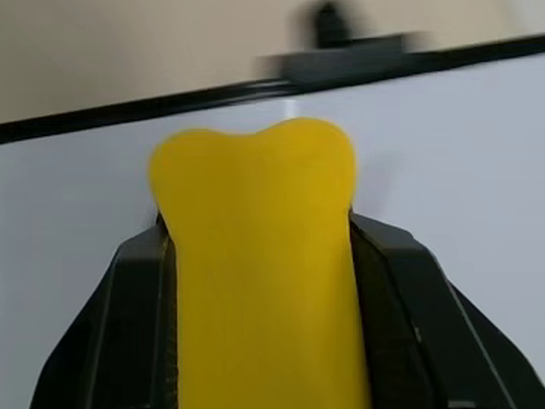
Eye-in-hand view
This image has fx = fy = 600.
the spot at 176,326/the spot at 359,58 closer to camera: the spot at 176,326
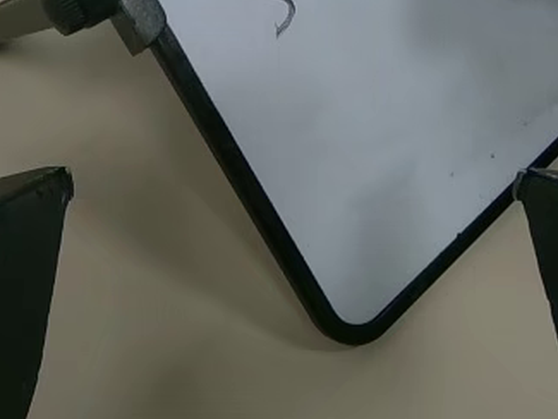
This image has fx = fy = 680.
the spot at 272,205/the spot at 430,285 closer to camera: the spot at 272,205
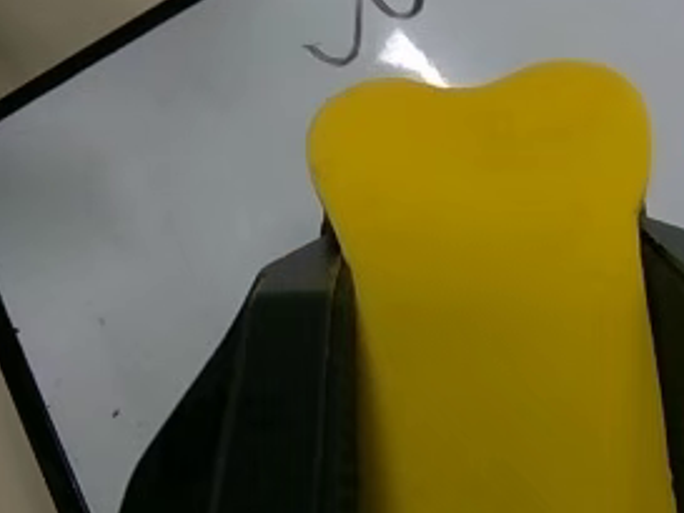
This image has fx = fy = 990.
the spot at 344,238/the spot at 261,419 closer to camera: the spot at 261,419
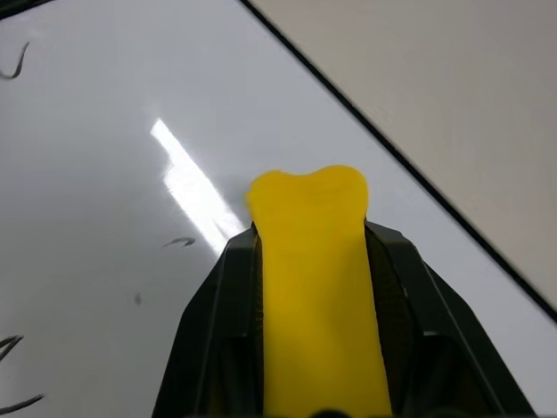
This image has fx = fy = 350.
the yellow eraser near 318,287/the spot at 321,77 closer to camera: the yellow eraser near 318,287
